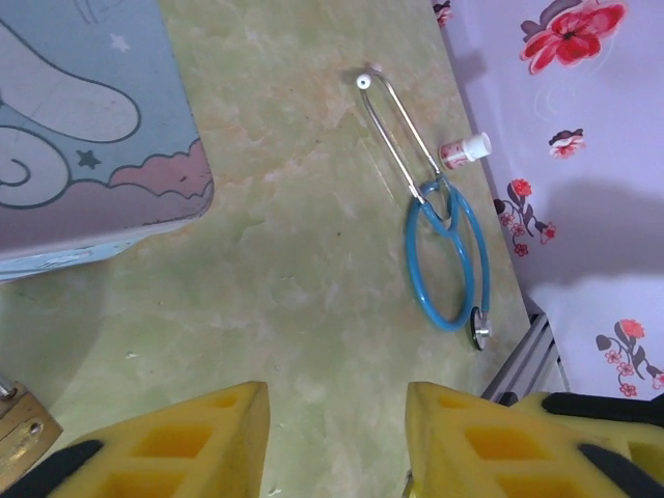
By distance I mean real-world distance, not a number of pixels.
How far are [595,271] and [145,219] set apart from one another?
626mm

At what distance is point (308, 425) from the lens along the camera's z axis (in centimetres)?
24.2

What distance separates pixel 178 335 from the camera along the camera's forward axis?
0.197 m

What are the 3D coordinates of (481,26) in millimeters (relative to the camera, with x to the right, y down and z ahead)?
(219, -324, 589)

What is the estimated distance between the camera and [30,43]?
10.8 cm

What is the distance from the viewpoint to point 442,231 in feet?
1.305

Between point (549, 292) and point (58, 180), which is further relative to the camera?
point (549, 292)

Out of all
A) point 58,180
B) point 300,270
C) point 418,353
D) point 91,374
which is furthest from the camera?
point 418,353

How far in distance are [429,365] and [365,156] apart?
0.190m

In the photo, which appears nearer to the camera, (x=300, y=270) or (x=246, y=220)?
(x=246, y=220)

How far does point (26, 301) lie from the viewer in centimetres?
15.5

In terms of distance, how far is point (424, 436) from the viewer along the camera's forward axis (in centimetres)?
7.5

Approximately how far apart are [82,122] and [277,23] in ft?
0.772

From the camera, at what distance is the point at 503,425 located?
7.0 centimetres

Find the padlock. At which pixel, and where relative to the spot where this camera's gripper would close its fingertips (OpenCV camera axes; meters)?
(21,436), offset (-0.103, 0.031, 0.037)

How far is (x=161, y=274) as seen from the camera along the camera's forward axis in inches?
7.75

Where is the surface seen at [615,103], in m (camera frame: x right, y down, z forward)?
(0.364, -0.187, 0.517)

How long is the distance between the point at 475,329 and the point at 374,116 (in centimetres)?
23.2
